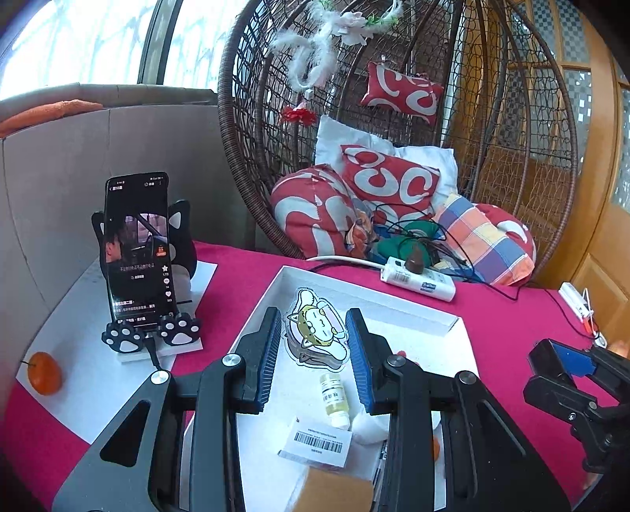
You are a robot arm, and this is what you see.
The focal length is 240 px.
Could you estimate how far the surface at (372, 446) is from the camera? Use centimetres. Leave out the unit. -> 16.2
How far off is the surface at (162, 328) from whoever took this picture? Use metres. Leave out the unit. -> 0.182
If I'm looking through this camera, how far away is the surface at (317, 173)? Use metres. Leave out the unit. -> 0.565
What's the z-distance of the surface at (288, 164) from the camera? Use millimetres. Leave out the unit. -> 667
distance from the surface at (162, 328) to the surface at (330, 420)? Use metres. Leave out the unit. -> 0.172
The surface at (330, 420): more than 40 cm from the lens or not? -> No.
